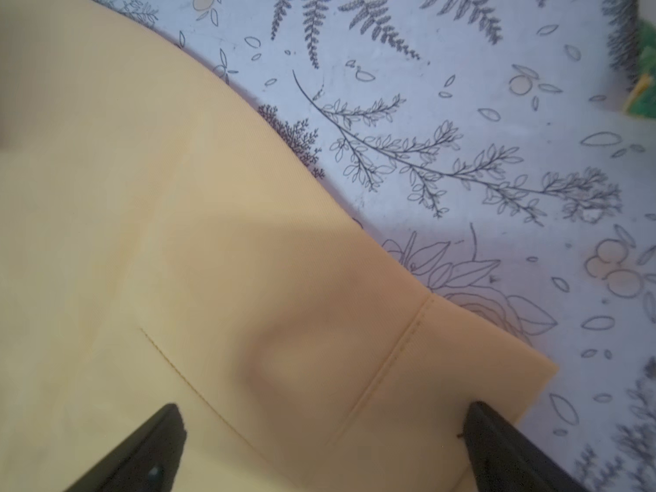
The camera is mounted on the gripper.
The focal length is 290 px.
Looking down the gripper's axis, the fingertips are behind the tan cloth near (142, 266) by 2.1 inches.
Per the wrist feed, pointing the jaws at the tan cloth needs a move up.
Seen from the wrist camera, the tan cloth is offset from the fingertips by 3.2 inches to the left.
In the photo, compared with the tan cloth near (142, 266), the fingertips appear lower.
